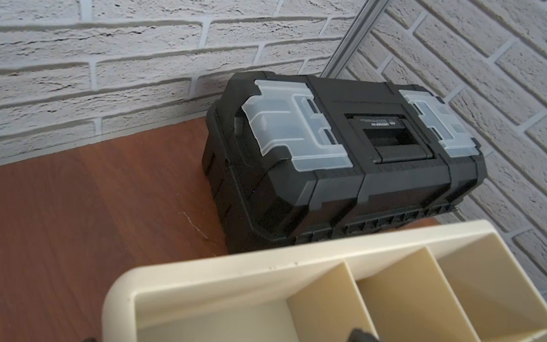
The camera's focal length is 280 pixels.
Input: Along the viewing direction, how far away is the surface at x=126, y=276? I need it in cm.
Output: 9.1 centimeters.
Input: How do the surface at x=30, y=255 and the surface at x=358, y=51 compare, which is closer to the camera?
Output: The surface at x=30, y=255.
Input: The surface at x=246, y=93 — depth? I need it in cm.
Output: 35.5 centimeters.
